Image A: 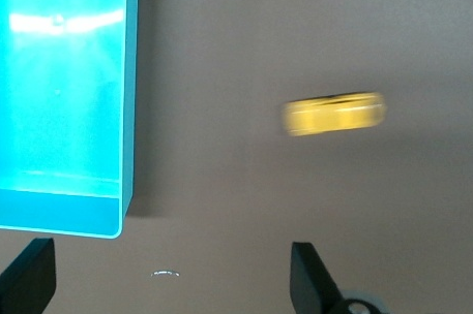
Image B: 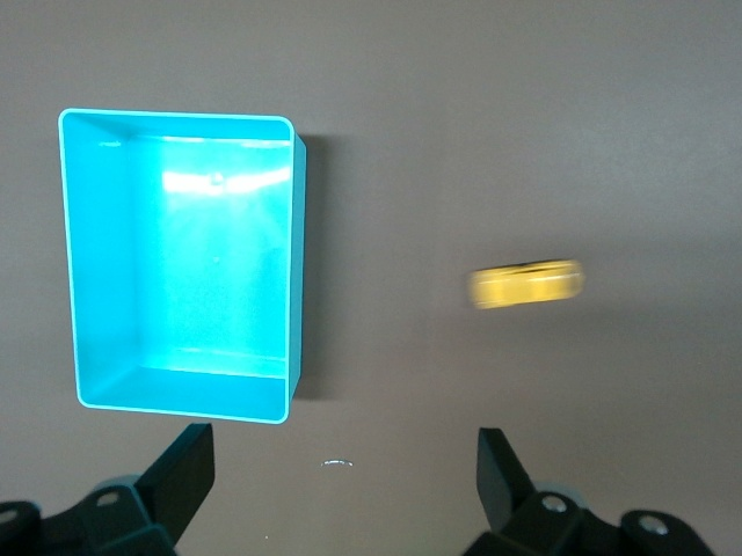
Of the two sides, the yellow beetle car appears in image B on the right.
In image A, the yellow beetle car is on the right.
